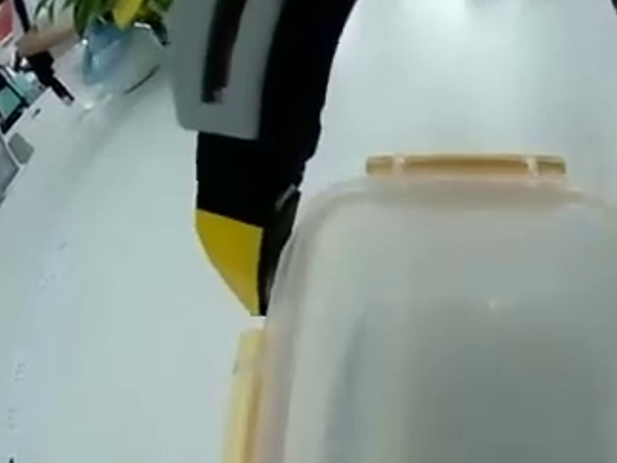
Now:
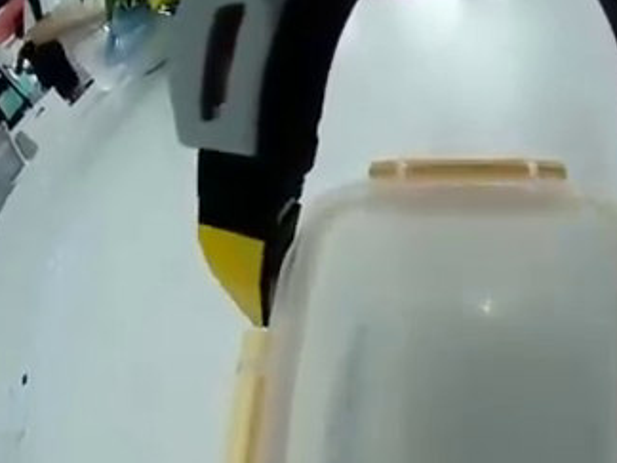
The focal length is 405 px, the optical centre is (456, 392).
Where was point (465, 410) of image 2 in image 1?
out of view
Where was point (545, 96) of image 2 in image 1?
[568, 160]
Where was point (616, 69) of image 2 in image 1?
out of view
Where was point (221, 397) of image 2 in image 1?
out of view
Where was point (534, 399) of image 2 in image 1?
out of view
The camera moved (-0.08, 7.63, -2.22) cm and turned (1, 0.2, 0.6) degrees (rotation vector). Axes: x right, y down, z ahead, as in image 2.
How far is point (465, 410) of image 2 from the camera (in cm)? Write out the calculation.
Same point in image 1: out of view, so can't triangulate
Estimated depth: about 14.9 cm
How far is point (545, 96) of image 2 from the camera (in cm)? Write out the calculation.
Same point in image 1: (568, 160)
Lens distortion: too large to triangulate
Estimated depth: about 21.8 cm
